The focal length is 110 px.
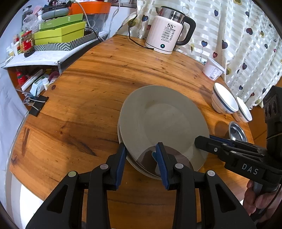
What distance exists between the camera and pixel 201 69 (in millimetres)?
480

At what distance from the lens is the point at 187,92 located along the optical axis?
289 millimetres

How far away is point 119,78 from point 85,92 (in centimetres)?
8.8

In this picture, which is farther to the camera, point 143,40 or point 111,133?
point 143,40

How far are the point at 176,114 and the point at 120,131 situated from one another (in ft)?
0.318

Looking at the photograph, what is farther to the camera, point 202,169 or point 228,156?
point 202,169

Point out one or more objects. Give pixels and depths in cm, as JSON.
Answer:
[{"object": "tub", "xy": [212, 69], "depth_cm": 39.1}, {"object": "kettle", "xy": [167, 33], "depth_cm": 35.3}]

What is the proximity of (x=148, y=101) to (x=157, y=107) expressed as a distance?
0.016 meters

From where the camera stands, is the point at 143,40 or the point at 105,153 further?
the point at 143,40

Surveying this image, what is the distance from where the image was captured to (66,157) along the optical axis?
122 millimetres

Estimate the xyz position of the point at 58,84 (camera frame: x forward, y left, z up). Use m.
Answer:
(0.190, 0.189, 0.079)

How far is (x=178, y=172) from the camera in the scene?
2.74 inches

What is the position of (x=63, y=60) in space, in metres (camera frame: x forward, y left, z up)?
(0.266, 0.268, 0.199)

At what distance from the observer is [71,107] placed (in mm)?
169

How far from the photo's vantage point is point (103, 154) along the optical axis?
142 mm

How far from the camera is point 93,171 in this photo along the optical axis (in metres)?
0.070

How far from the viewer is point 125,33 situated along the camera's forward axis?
1.710 feet

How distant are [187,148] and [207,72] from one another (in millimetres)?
469
